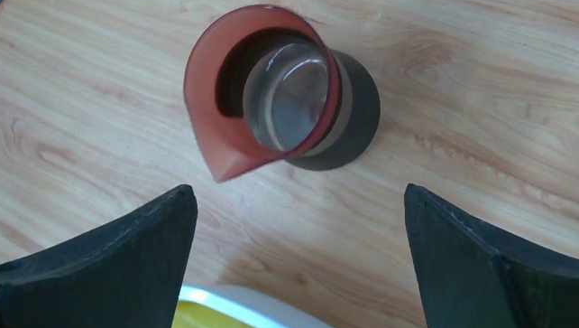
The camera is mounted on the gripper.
Query: So how far away from us is the spot at [334, 165] in this picture? Use inches. Leave out the unit.
Result: 11.2
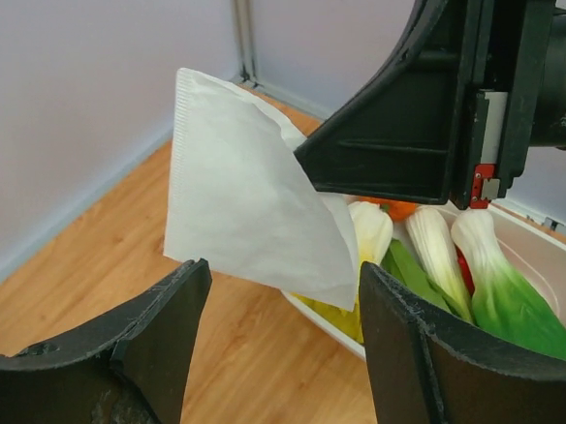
Query: So how far away from us is the spot at [170, 340] in this picture? Use inches. Leave out the unit.
Result: 4.1
